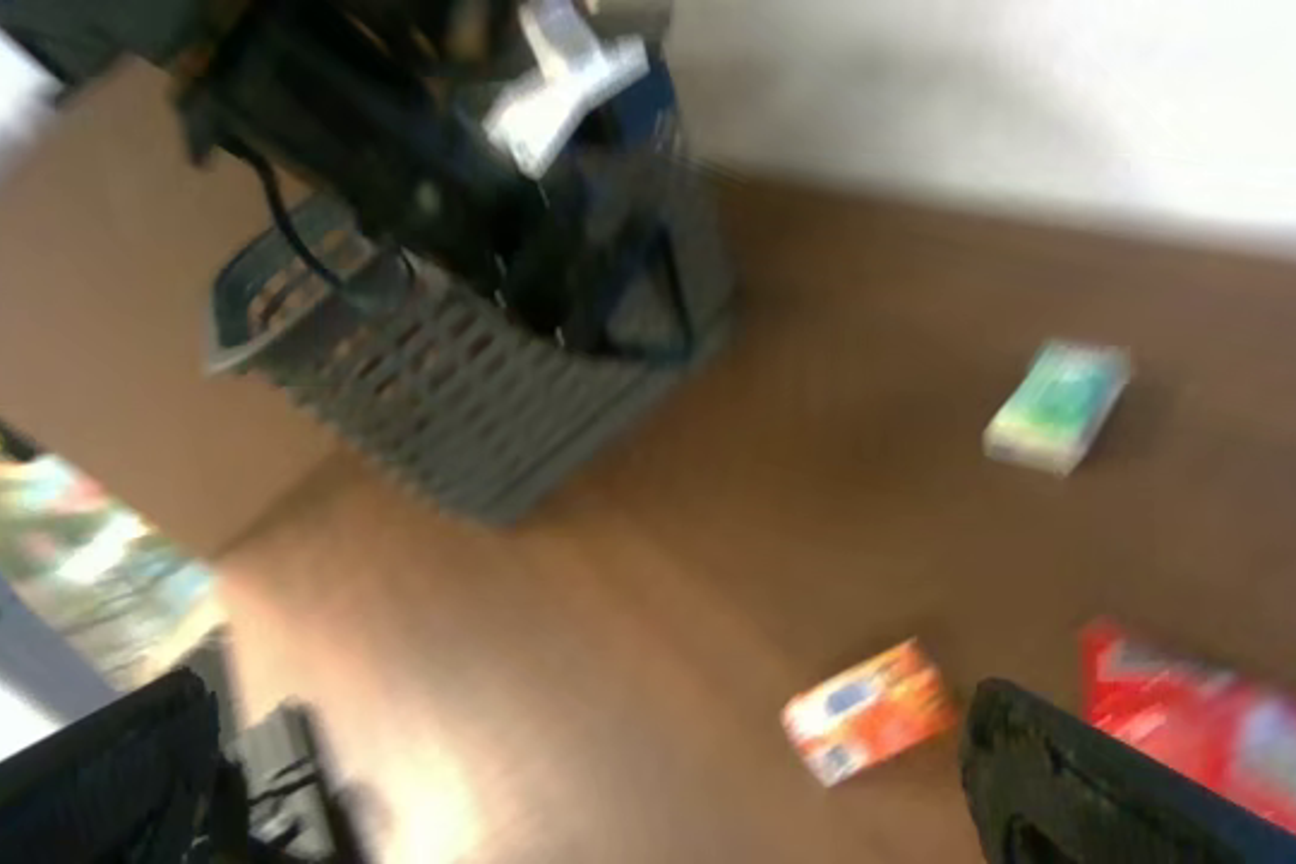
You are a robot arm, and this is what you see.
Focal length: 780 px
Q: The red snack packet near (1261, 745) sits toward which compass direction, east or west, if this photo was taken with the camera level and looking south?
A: west
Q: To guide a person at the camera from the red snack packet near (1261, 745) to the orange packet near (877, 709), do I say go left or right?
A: left
